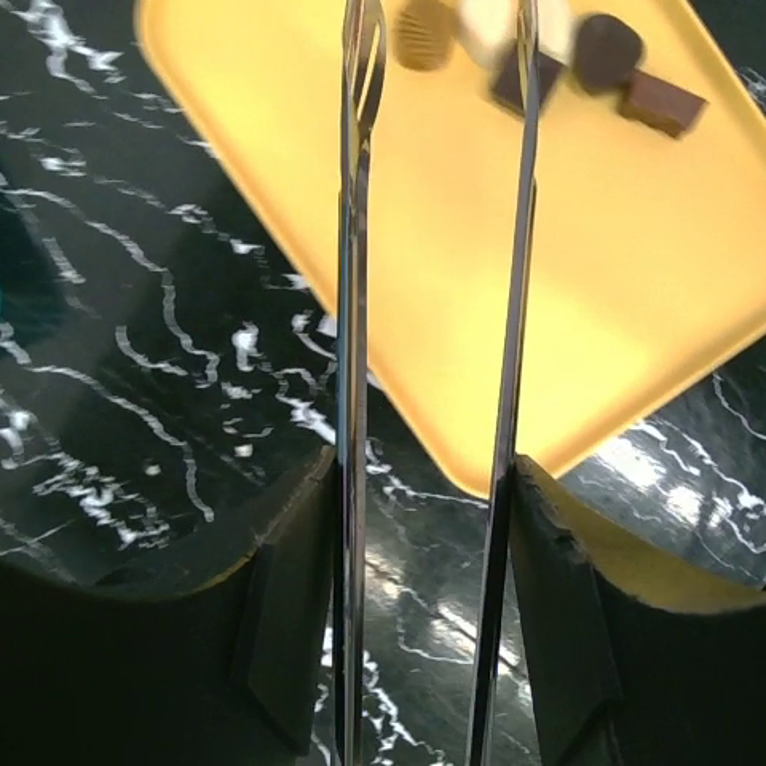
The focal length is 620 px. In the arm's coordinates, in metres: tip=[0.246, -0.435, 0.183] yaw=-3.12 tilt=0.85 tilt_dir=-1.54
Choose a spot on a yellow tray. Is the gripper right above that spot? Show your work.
Yellow tray: at (677, 248)
Going straight down, the gripper lands at: (428, 422)
Offset right in the picture ~ 0.121 m
Offset up in the picture ~ 0.087 m
Picture right, in the arm's axes = (cos(yaw), sin(yaw)) = (cos(-3.12), sin(-3.12)) = (-1.000, -0.022)
Picture up, in the arm's axes = (-sin(yaw), cos(yaw)) = (0.022, -1.000)
Move = offset right * picture right + offset up * picture up = 0.121 * (-1.000, -0.022) + 0.087 * (0.022, -1.000) = (-0.119, -0.090) m
Goal = tip + move = (0.246, -0.435) + (-0.119, -0.090) = (0.127, -0.525) m
Length of the move = sqrt((-0.119)**2 + (-0.090)**2) = 0.149 m
Lined up (within 0.02 m)? 0.149 >= 0.02, so no
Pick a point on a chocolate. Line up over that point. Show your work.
Chocolate: at (607, 48)
Going straight down, the gripper lands at: (428, 422)
Offset right in the picture ~ 0.079 m
Offset up in the picture ~ 0.174 m
Picture right, in the arm's axes = (cos(yaw), sin(yaw)) = (cos(-3.12), sin(-3.12)) = (-1.000, -0.022)
Picture up, in the arm's axes = (-sin(yaw), cos(yaw)) = (0.022, -1.000)
Move = offset right * picture right + offset up * picture up = 0.079 * (-1.000, -0.022) + 0.174 * (0.022, -1.000) = (-0.075, -0.176) m
Goal = tip + move = (0.246, -0.435) + (-0.075, -0.176) = (0.171, -0.611) m
Length of the move = sqrt((-0.075)**2 + (-0.176)**2) = 0.191 m
Lined up already (within 0.02 m)? 0.191 >= 0.02, so no
